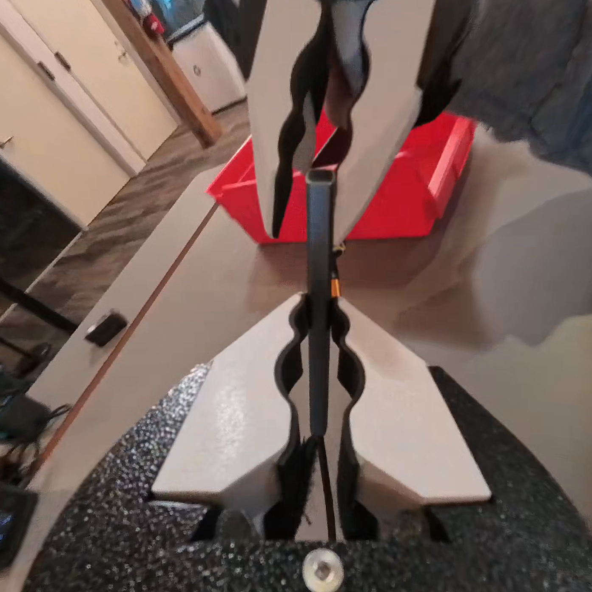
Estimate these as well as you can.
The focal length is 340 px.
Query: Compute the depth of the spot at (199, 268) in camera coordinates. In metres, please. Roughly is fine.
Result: Approximately 0.57 m.
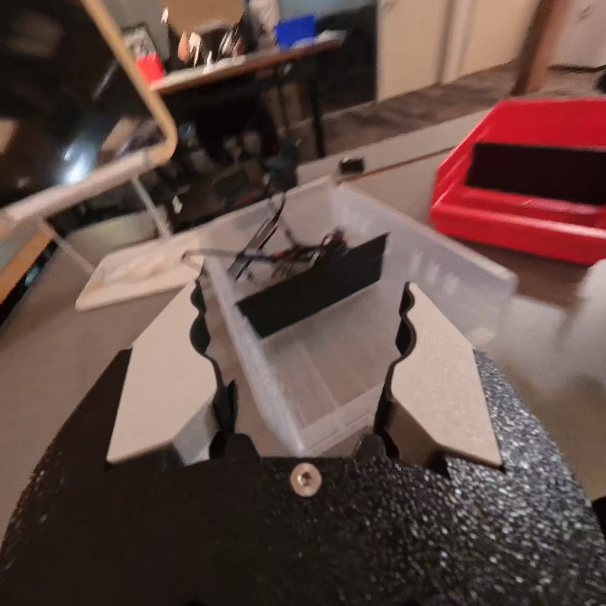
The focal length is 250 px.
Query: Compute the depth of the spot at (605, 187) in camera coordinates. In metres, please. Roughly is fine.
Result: Approximately 0.35 m.
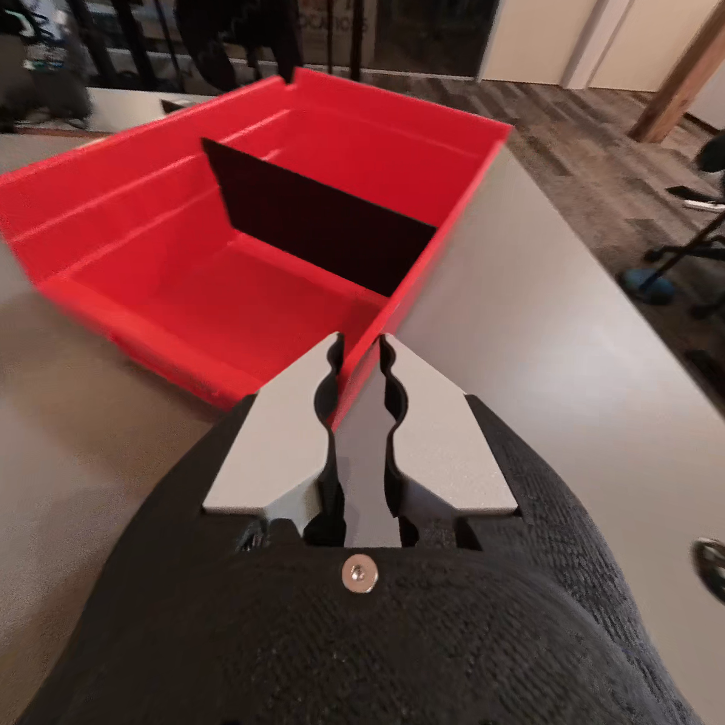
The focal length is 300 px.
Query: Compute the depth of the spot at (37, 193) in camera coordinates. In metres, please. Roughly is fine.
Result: Approximately 0.17 m.
